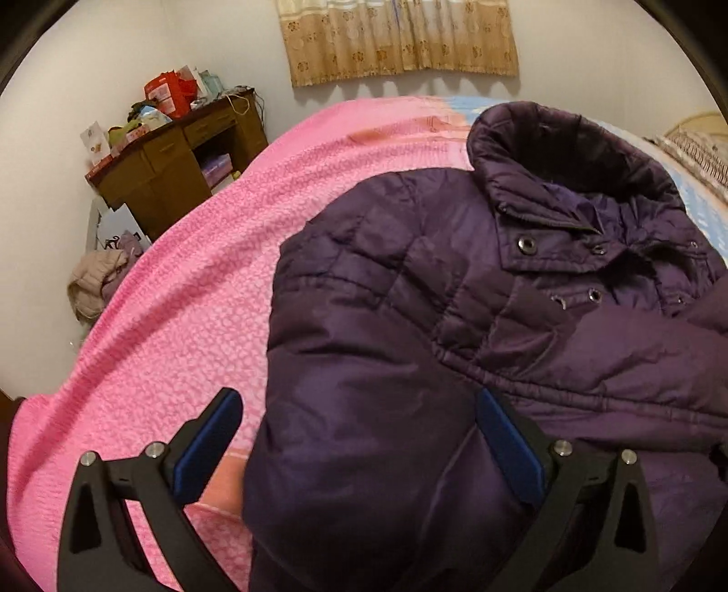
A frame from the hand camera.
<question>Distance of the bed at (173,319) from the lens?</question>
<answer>0.158 metres.</answer>
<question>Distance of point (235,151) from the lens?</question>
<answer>1.364 metres.</answer>
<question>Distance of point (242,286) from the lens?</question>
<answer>0.166 metres.</answer>
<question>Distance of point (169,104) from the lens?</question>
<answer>0.968 metres.</answer>
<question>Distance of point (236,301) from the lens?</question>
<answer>0.158 metres.</answer>
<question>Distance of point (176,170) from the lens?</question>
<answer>0.917 metres.</answer>
